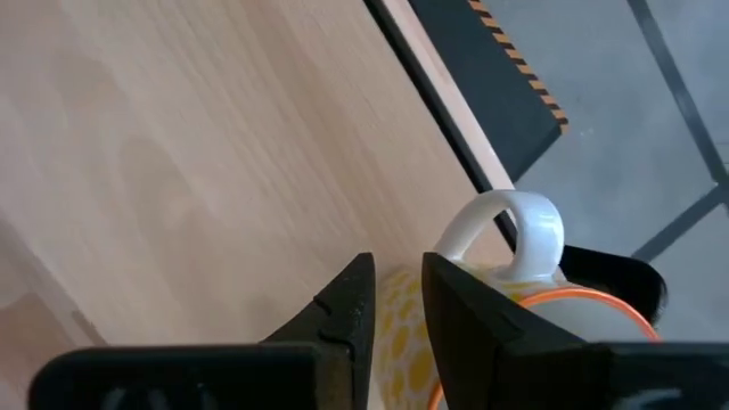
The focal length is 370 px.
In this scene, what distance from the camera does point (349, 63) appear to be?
0.638 ft

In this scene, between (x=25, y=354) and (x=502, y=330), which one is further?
(x=25, y=354)

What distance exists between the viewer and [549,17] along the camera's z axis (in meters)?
1.192

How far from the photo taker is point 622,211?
1286mm

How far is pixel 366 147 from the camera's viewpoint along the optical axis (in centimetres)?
19.8

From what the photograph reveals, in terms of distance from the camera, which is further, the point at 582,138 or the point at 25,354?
the point at 582,138

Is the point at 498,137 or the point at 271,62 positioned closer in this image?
the point at 271,62

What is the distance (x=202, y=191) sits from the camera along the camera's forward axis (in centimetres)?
17.9

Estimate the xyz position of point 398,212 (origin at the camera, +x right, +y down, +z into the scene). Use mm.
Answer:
(15, 3, 204)

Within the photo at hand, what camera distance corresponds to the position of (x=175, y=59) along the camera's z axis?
0.174m

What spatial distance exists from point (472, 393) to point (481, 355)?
1.1 cm

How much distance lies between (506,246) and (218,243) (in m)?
0.163

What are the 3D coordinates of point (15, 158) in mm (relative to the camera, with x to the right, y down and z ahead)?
(-156, -21, 161)

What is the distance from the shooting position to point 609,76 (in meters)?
1.256

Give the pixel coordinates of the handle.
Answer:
(515, 226)

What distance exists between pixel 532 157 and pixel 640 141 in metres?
0.457

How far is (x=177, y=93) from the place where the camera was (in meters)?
0.175

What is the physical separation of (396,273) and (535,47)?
4.066 ft
